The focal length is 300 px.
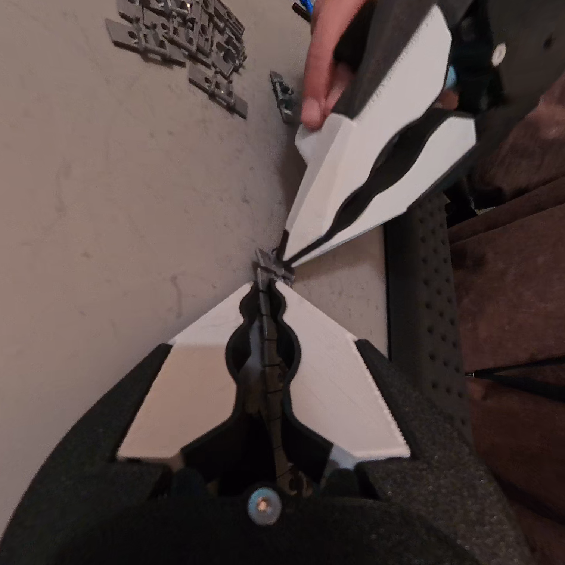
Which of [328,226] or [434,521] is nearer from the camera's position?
[434,521]

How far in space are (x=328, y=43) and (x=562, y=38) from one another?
0.300 feet

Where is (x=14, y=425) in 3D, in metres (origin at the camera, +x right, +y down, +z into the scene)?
(-0.083, 0.044, 0.085)

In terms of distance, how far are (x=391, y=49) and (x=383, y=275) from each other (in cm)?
17.4

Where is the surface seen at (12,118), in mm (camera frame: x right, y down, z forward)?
(-100, -59, 112)

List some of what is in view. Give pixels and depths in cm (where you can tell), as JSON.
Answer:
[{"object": "grey toy track chain", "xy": [269, 357]}, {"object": "beige table", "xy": [65, 224], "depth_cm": 11.3}]

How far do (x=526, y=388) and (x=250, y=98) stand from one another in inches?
14.16

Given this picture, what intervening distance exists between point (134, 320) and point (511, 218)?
0.42 metres

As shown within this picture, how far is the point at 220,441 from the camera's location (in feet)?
0.21

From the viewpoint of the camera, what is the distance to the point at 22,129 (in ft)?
0.37

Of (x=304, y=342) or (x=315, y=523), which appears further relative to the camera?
(x=304, y=342)

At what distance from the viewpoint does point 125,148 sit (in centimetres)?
13.9

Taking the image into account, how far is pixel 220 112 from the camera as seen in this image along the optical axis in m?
0.19

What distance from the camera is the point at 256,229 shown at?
0.18 meters

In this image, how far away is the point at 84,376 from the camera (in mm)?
101

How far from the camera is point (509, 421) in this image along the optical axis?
12.13 inches

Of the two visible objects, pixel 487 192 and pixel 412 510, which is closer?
pixel 412 510

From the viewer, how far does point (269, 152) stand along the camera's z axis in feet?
0.68
